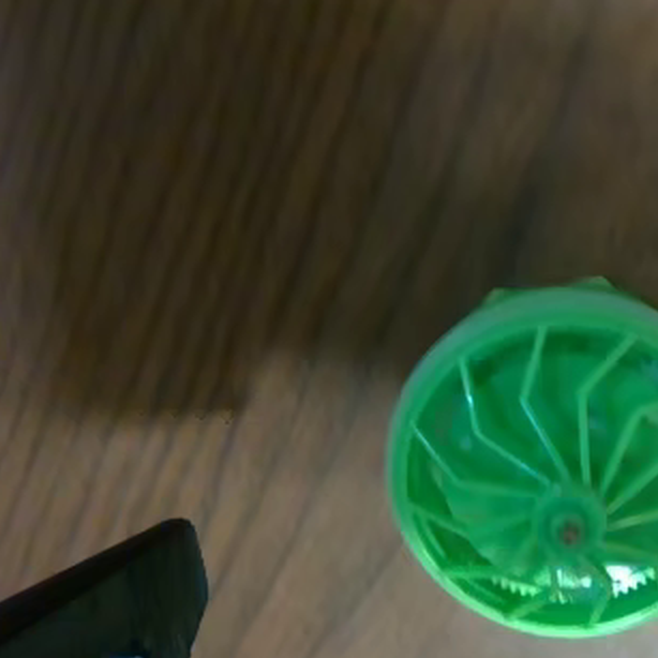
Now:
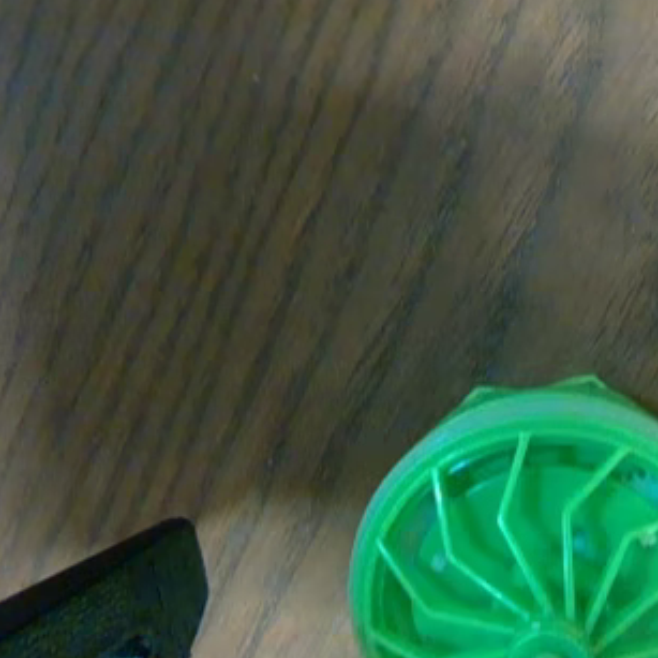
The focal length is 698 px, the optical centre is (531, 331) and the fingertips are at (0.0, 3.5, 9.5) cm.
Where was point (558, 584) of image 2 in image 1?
[576, 458]
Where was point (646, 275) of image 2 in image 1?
[653, 184]
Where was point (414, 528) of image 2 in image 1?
[444, 412]
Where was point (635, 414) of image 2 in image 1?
[641, 307]
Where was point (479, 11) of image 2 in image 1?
out of view
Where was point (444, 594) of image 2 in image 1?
[473, 470]
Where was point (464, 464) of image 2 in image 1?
[487, 354]
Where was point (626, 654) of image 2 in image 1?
[636, 514]
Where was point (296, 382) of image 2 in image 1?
[325, 292]
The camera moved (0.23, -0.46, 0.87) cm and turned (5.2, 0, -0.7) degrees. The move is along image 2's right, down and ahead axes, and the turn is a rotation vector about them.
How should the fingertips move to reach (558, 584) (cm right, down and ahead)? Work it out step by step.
Same point in image 1: (576, 458)
Lens distortion: small
With the camera's turn undone = (576, 458) rotated by (-5.2, 0, 0.7) degrees = (575, 525)
Shift in y = 525 − 584 = -59 px
Pixels from centre = 525 − 331 = 194 px
Depth = (focal length × move down − pixels from centre × move ahead) / shift = (698 × (-0.46) − 194 × 0.87) / (-59) = (-321.08 − 168.78) / (-59) = -489.86 / (-59) = 8.3 cm
Right of the camera = (x − centre x) × depth / focal length = (558 − 531) × 8.3 / 698 = 0.3 cm
Down from the camera = (y − centre y) × depth / focal length = (584 − 331) × 8.3 / 698 = 3.0 cm
From the fingertips = (right, down, depth) − fingertips = (0.3, 3.0, 8.3) − (0.0, 3.5, 9.5) = (0.3, -0.5, -1.2) cm
If I closed now, would that point be between the fingertips? yes
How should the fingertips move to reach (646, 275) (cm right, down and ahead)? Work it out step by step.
Same point in image 1: (653, 184)
Lens distortion: small
With the camera's turn undone = (653, 184) rotated by (-5.2, 0, 0.7) degrees = (653, 251)
Shift in y = 251 − 275 = -24 px
Pixels from centre = 251 − 331 = -80 px
Depth = (focal length × move down − pixels from centre × move ahead) / shift = (698 × (-0.46) − (-80) × 0.87) / (-24) = (-321.08 − (-69.6)) / (-24) = -251.48 / (-24) = 10.5 cm
Right of the camera = (x − centre x) × depth / focal length = (646 − 531) × 10.5 / 698 = 1.7 cm
Down from the camera = (y − centre y) × depth / focal length = (275 − 331) × 10.5 / 698 = -0.8 cm
From the fingertips = (right, down, depth) − fingertips = (1.7, -0.8, 10.5) − (0.0, 3.5, 9.5) = (1.7, -4.3, 1.0) cm
If I closed now, would that point be between the fingertips? no
